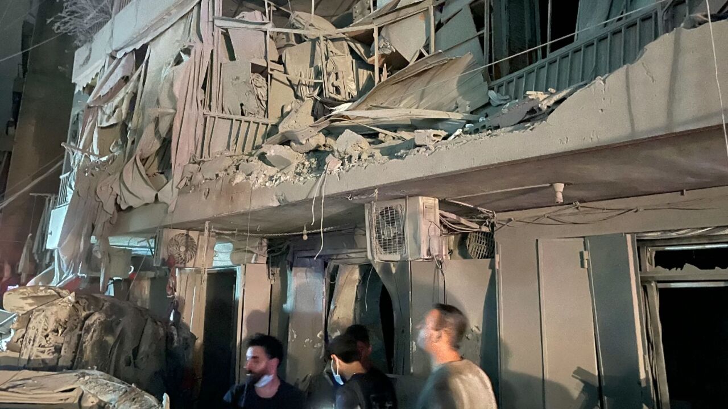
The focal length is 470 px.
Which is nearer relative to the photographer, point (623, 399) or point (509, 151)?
point (509, 151)

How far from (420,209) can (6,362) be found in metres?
5.19

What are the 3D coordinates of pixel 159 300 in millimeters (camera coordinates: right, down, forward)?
(-4454, 2088, 10164)

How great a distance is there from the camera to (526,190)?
171 inches

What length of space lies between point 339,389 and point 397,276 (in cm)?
286

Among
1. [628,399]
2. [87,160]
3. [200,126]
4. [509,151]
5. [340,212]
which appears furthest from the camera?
[87,160]

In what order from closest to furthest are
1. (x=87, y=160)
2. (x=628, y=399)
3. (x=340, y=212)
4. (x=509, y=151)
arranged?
1. (x=509, y=151)
2. (x=628, y=399)
3. (x=340, y=212)
4. (x=87, y=160)

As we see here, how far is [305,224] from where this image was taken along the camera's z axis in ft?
21.0

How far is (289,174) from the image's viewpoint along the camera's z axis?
211 inches

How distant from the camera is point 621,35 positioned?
15.6ft

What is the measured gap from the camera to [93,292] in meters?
9.41

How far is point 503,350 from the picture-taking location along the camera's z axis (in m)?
5.22

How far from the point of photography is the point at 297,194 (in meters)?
4.99

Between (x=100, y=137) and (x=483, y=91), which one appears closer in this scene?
(x=483, y=91)

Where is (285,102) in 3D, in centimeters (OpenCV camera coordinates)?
(-135, -176, 804)

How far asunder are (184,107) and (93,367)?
3.80 meters

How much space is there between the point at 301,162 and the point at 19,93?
45.3 feet

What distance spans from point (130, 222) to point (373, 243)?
440 cm

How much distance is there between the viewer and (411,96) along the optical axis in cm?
644

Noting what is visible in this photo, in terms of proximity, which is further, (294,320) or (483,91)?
(294,320)

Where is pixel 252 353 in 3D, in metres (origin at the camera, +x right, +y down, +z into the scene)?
(-1.12, 1.50, 4.68)

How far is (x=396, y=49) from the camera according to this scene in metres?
7.48

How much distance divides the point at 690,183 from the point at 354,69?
5533mm
